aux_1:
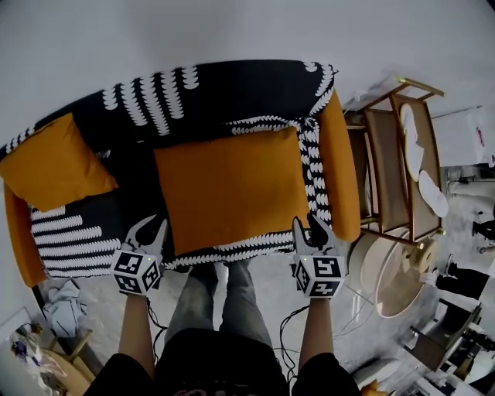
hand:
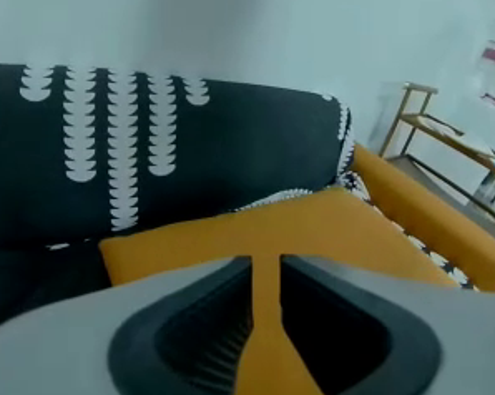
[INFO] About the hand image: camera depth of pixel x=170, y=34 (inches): 14.3
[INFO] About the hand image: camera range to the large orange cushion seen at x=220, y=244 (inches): 15.3
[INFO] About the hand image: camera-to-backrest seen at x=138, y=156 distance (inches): 15.7
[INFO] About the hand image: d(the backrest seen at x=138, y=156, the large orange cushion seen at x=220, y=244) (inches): 7.7
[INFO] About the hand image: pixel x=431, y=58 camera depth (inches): 33.5
